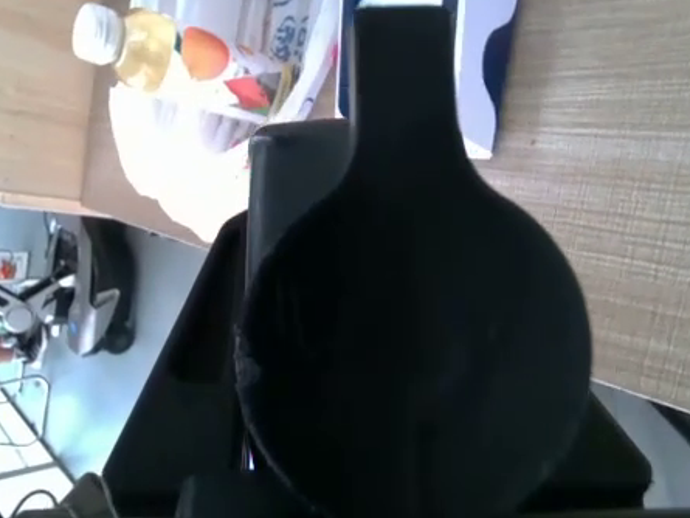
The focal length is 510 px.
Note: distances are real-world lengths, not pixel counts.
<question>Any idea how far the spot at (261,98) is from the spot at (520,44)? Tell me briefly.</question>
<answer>Close to 8.5in.</answer>
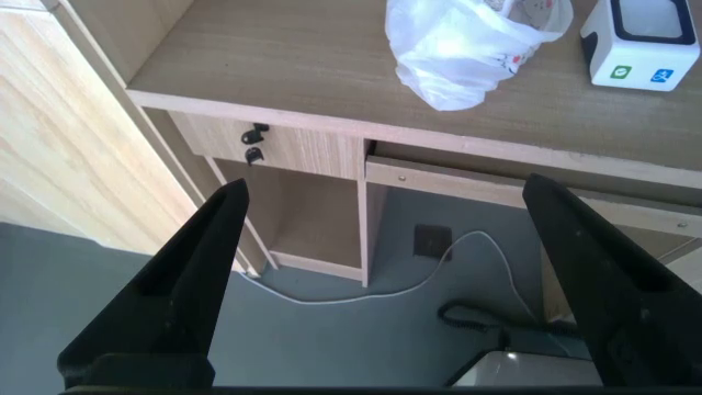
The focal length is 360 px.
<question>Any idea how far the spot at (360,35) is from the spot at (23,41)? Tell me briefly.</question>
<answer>Close to 16.6in.</answer>
